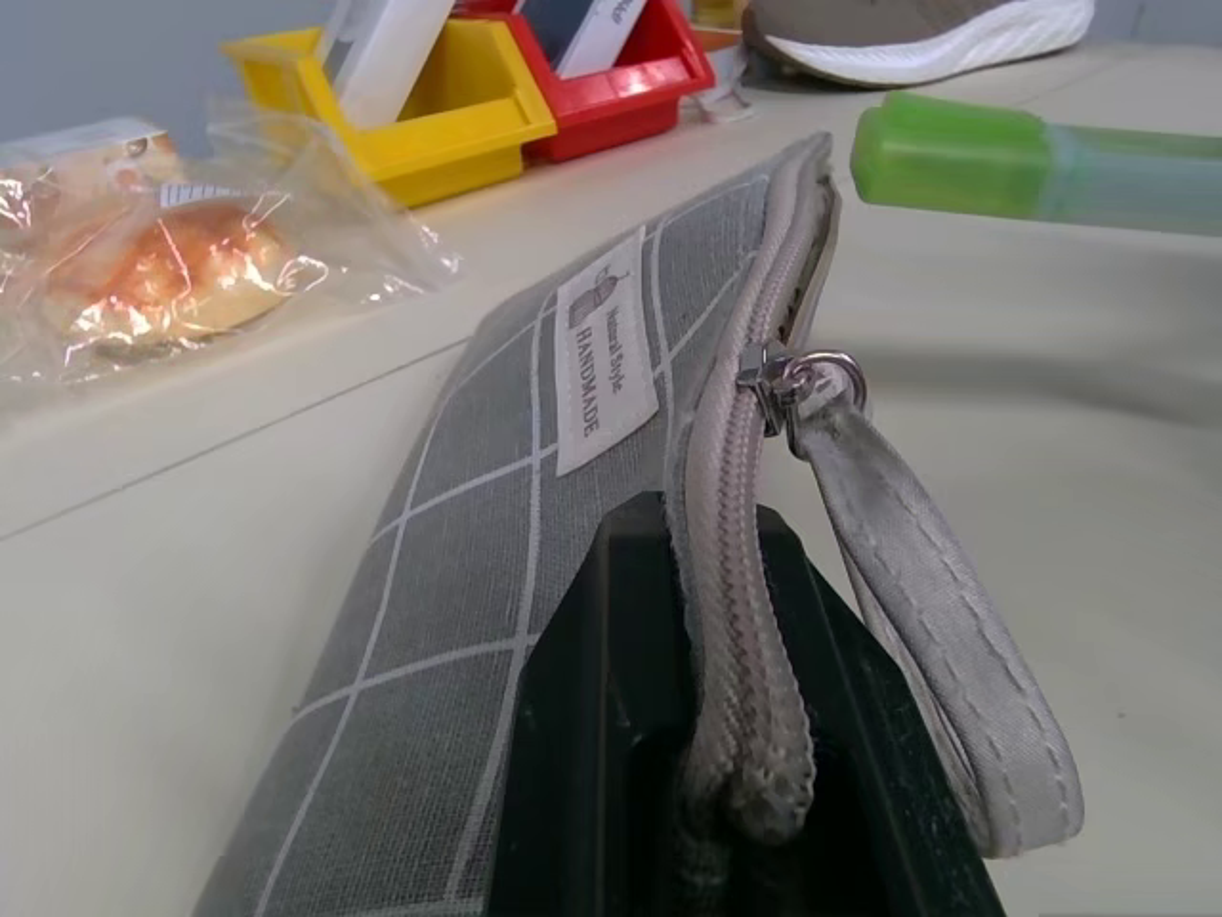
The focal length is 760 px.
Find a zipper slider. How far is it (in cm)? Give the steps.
Location: (783, 377)
Edge pixels: (762, 409), (843, 351)
Apparent size = sqrt((843 - 762)^2 + (409 - 351)^2) = 100 px
Real size: about 1.2 cm
Distance from the camera = focal length * real size / apparent size = 760 * 1.2 / 100 = 9.1 cm
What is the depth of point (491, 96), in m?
0.418
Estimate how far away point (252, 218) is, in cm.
29.8
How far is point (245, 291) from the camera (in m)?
0.292
